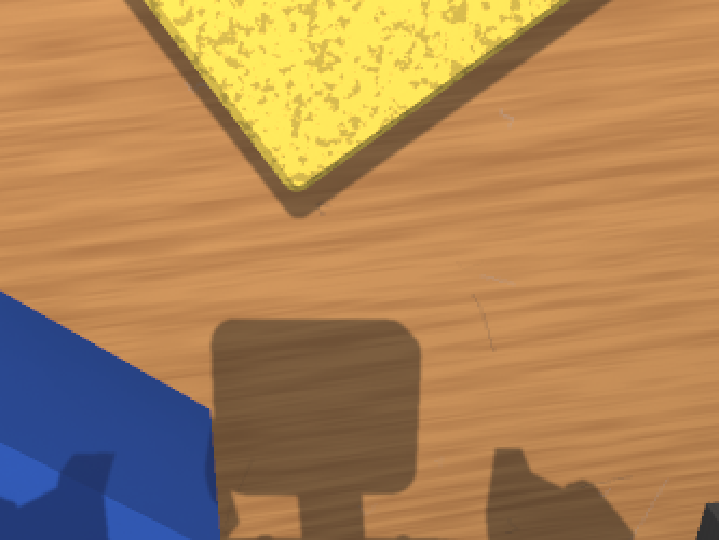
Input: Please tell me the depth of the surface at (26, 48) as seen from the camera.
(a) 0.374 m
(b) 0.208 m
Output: (b) 0.208 m
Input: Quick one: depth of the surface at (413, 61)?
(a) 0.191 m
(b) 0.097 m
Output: (a) 0.191 m
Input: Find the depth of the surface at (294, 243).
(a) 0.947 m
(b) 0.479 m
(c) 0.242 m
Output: (c) 0.242 m
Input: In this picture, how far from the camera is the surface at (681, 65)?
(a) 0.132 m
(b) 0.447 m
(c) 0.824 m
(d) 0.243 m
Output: (d) 0.243 m
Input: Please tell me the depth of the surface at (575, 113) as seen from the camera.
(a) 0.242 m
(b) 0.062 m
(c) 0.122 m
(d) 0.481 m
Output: (a) 0.242 m
